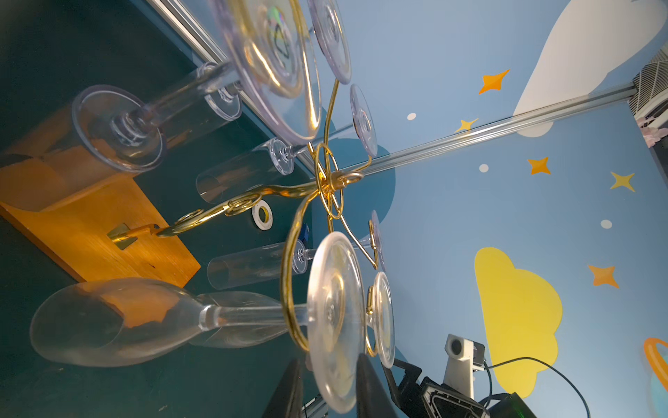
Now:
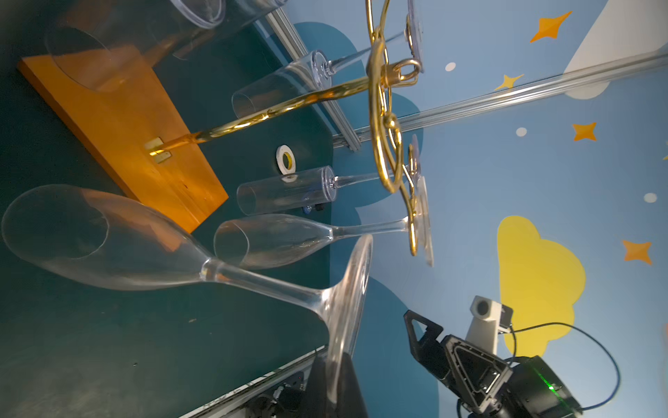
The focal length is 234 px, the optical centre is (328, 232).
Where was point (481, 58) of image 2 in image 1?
[438, 108]
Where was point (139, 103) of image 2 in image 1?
[102, 194]
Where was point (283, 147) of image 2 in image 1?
[259, 203]
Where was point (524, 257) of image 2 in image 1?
[503, 288]
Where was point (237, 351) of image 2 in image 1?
out of view
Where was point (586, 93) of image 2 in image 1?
[534, 132]
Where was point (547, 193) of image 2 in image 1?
[515, 224]
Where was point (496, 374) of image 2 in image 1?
out of view
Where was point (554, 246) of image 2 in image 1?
[528, 275]
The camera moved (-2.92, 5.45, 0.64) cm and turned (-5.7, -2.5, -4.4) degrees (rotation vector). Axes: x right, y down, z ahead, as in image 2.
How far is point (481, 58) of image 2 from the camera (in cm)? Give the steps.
Same point in image 1: (438, 108)
Lens distortion: small, but non-square pixels can throw off triangulation
Estimated depth ≈ 59.4 cm
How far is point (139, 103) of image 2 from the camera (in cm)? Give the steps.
Same point in image 1: (102, 194)
Lens distortion: small, but non-square pixels can throw off triangulation
Estimated depth ≈ 28.8 cm
